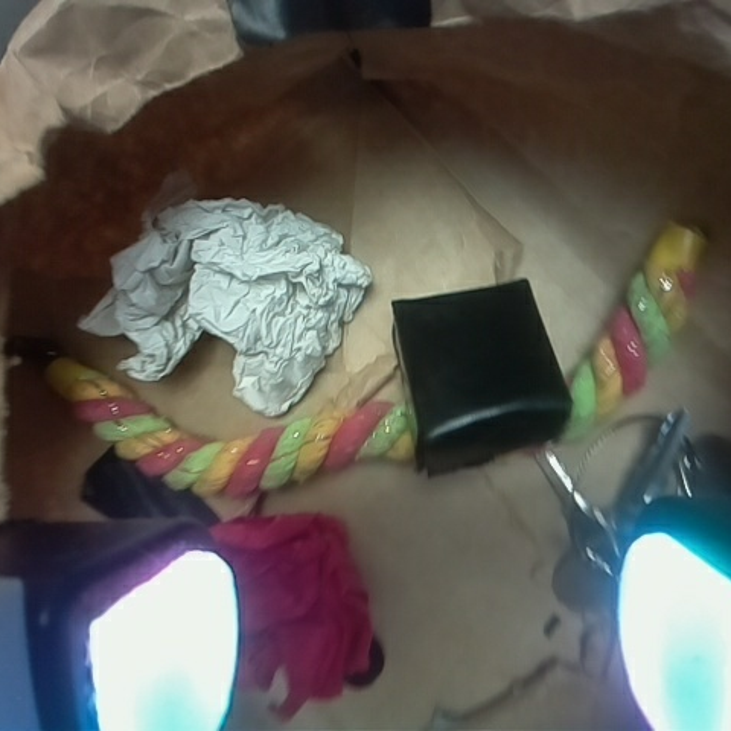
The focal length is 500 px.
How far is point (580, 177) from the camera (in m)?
0.152
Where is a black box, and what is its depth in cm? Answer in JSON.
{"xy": [477, 373], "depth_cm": 13.1}
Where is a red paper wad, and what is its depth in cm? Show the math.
Position in the image: (297, 602)
Edges: (277, 515), (325, 698)
Size in the image = √((325 − 277)² + (698 − 515)²) = 189 px
Physical size ≈ 5.0 cm
Distance from the camera = focal length × physical size ÷ size in the image = 500 × 5.0 ÷ 189 = 13.2 cm
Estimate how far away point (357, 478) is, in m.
0.165
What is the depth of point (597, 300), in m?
0.158
